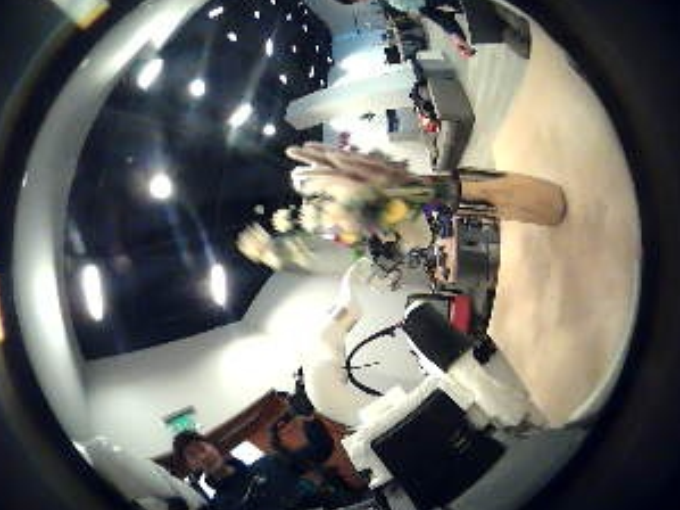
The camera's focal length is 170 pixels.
Estimate the camera's range to the surface at <330, 140>. Report lengths in m. Round it. Return JSON.

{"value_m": 4.2}

Of the two, the surface at <367, 117> and the surface at <262, 294>, which is closest to the camera? Return JSON.

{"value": "surface at <262, 294>"}

What's the as-the-crow-flies distance from the surface at <330, 140> to the surface at <394, 349>, in m? Round it. Return JSON.

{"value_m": 5.0}

How far off is the surface at <321, 354> from whoever took this picture, in m? Round it. Return JSON.

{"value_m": 0.4}

Report the depth value at the surface at <210, 265>. Report lengths in m. Round it. Return JSON.

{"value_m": 2.4}

